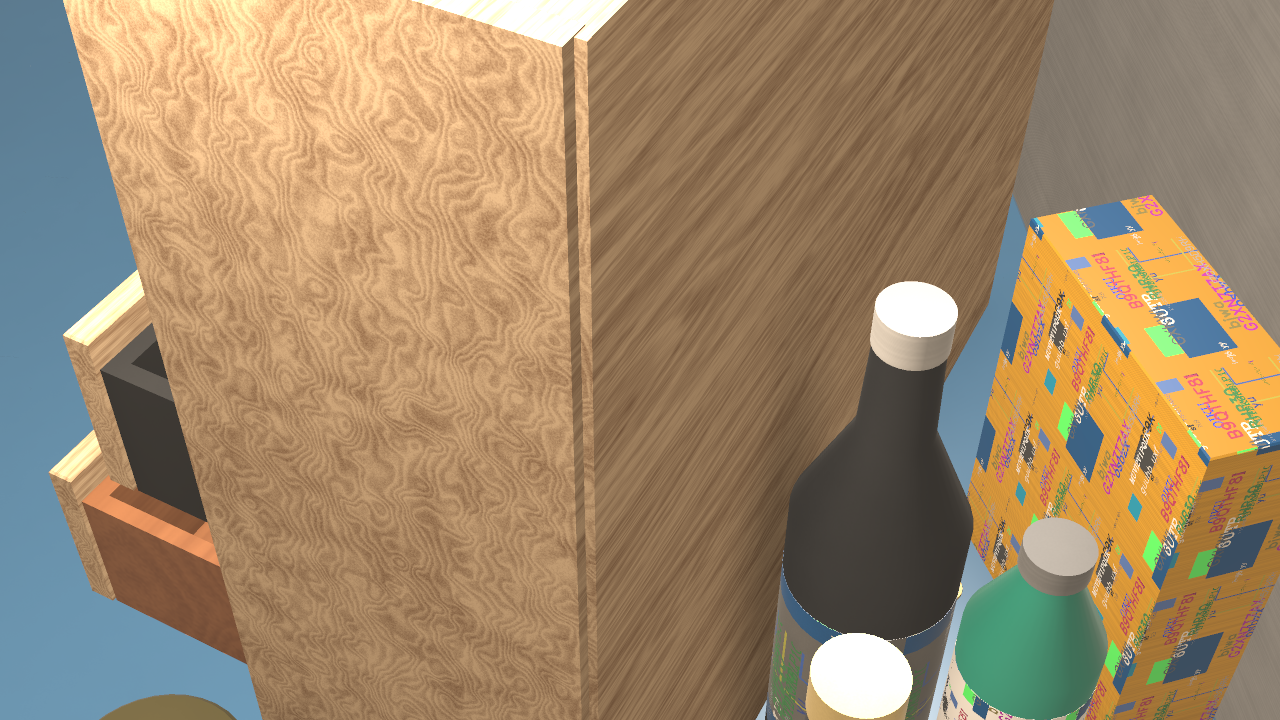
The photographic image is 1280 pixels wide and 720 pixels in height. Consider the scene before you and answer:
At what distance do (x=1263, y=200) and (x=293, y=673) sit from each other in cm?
87.0

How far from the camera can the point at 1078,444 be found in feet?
2.469

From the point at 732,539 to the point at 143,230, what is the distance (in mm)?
266

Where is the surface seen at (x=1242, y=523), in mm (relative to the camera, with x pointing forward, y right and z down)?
(688, 255, 69)

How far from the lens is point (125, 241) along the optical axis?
107.4 cm

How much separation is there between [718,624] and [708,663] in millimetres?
20

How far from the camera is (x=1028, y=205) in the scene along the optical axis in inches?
70.75

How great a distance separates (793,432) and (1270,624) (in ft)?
2.375

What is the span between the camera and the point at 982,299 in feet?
3.313

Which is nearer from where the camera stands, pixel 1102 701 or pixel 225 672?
pixel 1102 701

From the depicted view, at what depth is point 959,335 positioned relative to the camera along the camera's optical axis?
97.8cm

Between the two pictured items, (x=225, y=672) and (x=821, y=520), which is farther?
(x=225, y=672)

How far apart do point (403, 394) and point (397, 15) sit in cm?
13.6

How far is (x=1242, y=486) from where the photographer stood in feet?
2.189

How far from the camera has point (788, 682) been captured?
72.3 centimetres

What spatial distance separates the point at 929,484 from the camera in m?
0.632

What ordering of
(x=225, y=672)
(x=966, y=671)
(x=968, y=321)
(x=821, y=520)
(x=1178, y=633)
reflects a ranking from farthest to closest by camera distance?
(x=968, y=321)
(x=225, y=672)
(x=1178, y=633)
(x=966, y=671)
(x=821, y=520)

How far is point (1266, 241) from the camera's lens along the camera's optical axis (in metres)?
1.219

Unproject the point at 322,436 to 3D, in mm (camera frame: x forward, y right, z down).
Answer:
(523, -102, 25)

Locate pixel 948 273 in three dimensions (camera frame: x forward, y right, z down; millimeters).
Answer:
(875, 166, -47)

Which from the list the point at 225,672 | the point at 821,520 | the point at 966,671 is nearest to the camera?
the point at 821,520

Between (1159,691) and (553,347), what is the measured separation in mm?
459

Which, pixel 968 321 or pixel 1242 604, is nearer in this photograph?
pixel 1242 604
